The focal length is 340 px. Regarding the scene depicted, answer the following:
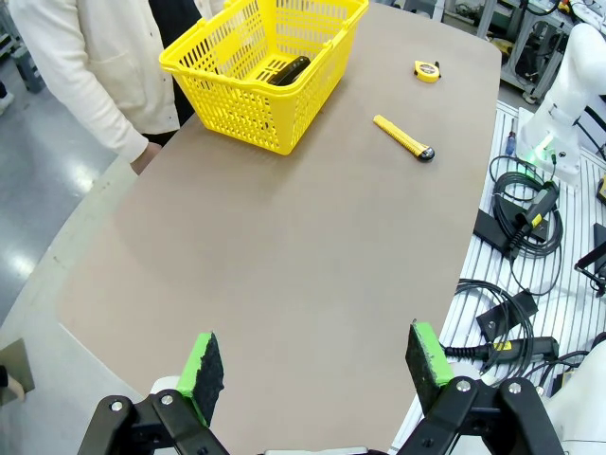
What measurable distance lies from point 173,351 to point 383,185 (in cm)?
43.8

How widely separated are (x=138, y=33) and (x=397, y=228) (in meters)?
0.612

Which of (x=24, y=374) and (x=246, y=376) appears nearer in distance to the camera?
(x=246, y=376)

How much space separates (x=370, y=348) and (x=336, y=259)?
14.5 centimetres

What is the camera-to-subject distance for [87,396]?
45.70 inches

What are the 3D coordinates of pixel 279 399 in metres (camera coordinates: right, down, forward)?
(-0.029, 0.231, 0.432)

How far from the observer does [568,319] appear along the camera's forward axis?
59.7 centimetres

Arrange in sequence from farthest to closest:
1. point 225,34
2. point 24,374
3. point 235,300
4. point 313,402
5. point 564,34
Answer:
1. point 564,34
2. point 24,374
3. point 225,34
4. point 235,300
5. point 313,402

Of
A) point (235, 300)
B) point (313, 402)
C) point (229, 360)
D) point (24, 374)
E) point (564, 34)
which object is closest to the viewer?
point (313, 402)

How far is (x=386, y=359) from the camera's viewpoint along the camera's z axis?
45.3cm

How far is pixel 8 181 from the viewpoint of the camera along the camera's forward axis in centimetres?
176.4

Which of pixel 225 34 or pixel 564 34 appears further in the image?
pixel 564 34

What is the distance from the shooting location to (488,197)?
2.430 feet

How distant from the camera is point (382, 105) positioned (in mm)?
677

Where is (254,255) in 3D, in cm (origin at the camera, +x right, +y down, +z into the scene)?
(-7.3, 3.8, 53.0)

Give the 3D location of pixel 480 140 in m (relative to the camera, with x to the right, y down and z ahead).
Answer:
(0.377, -0.190, 0.637)

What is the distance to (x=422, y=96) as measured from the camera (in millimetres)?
694

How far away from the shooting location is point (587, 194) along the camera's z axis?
0.747m

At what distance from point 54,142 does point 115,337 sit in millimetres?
2175

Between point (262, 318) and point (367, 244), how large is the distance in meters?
0.199

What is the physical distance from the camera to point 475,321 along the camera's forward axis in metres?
0.611

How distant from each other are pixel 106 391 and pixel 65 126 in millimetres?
1848

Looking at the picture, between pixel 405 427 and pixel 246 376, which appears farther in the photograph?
pixel 405 427
